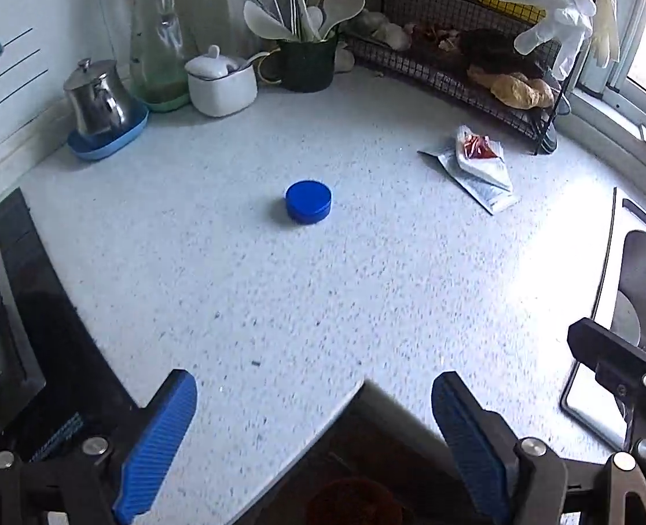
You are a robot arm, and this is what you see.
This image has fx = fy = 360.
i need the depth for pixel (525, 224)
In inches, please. Roughly 13.7 inches.
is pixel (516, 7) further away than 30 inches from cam No.
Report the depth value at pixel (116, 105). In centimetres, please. Roughly 37.7 centimetres.
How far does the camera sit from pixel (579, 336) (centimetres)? Roughly 10.4 centimetres.
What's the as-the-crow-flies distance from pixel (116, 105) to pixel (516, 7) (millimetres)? Roughly 563 millimetres.
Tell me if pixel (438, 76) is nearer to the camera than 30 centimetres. No.
